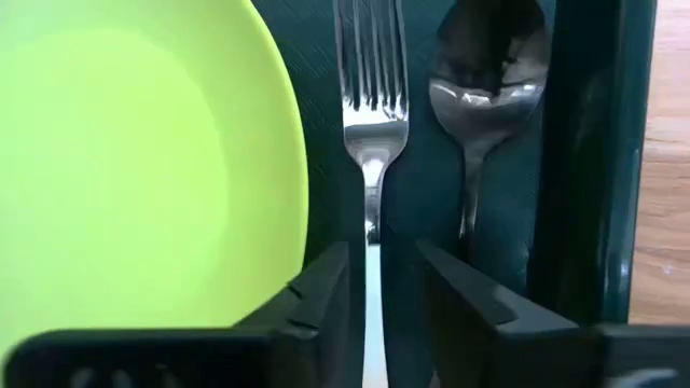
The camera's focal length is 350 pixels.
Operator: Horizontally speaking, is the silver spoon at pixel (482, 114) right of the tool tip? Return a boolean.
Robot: true
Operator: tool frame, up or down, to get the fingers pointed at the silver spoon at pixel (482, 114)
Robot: up
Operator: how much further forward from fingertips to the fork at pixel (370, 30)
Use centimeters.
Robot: 5.2 cm
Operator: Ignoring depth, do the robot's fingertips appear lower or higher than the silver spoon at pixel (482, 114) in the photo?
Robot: lower
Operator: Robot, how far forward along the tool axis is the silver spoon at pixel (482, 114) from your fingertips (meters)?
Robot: 0.028 m
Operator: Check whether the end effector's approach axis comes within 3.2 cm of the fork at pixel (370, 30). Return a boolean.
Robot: false
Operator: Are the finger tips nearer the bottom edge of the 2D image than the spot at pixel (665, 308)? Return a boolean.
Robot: false
